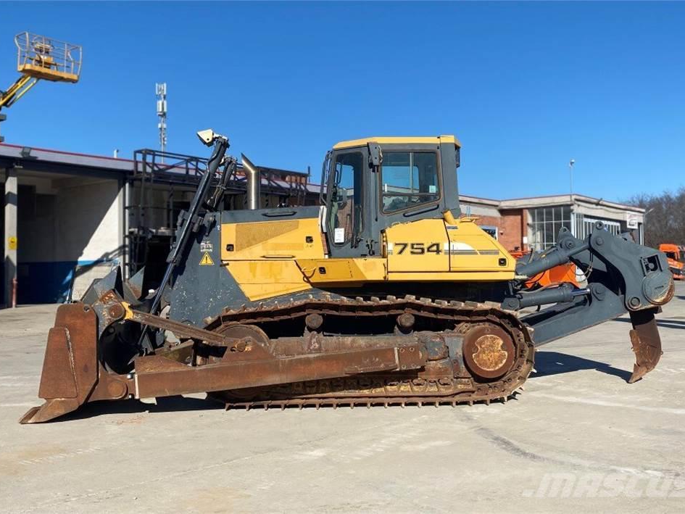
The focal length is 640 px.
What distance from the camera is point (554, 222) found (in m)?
39.7

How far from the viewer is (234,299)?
26.0ft

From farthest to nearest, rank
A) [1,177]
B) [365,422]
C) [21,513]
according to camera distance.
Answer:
[1,177] → [365,422] → [21,513]

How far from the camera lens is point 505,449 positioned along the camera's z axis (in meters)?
5.74

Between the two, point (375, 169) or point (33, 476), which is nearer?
point (33, 476)

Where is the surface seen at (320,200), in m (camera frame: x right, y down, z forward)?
(-0.28, -0.69, 7.86)

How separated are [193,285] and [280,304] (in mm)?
1469

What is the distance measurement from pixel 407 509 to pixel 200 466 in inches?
75.3

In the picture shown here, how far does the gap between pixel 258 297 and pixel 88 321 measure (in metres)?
1.97

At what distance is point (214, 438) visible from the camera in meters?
6.22

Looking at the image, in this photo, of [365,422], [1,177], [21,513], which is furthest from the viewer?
[1,177]

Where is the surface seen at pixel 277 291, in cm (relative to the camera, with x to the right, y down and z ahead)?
(-79, 42, 781)

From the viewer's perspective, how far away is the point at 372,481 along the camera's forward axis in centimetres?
499

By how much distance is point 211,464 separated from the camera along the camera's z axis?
5434 mm

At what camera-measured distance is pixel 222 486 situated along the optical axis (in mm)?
4909

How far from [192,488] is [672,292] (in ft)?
20.0

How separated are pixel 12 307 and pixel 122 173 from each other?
21.2ft

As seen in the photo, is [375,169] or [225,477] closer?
[225,477]

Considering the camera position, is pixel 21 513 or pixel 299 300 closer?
pixel 21 513

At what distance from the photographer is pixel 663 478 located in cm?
497

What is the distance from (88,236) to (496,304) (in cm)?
2283

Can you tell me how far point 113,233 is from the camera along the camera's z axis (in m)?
25.5

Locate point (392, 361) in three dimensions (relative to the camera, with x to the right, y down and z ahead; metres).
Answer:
(0.55, 1.15, 7.01)
